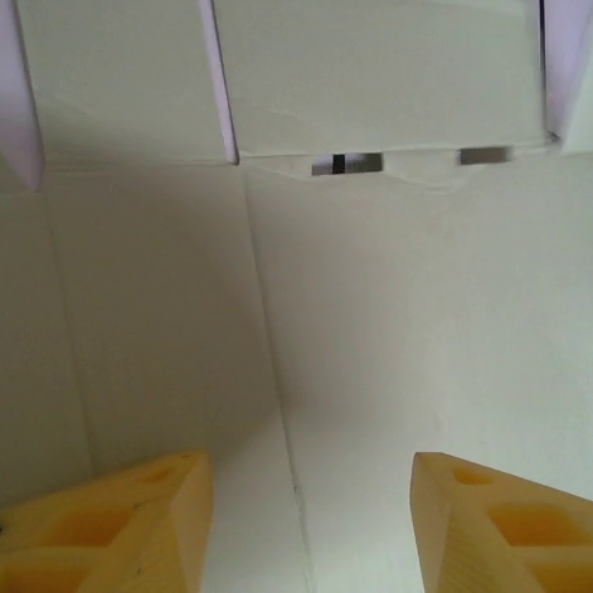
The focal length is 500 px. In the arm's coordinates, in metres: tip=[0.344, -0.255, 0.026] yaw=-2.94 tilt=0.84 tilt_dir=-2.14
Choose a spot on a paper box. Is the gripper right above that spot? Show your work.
Paper box: at (445, 304)
Going straight down, the gripper lands at: (262, 459)
Gap right in the picture: about 0.061 m
Gap up in the picture: about 0.038 m
Picture right, in the arm's axes = (cos(yaw), sin(yaw)) = (cos(-2.94), sin(-2.94)) = (-0.980, -0.200)
Picture up, in the arm's axes = (-sin(yaw), cos(yaw)) = (0.200, -0.980)
Move = gap right * picture right + gap up * picture up = 0.061 * (-0.980, -0.200) + 0.038 * (0.200, -0.980) = (-0.052, -0.049) m
Target = tip + move = (0.344, -0.255) + (-0.052, -0.049) = (0.292, -0.304) m
Length of the move = sqrt((-0.052)^2 + (-0.049)^2) = 0.071 m
Lined up (within 0.02 m)? 0.071 >= 0.02, so no
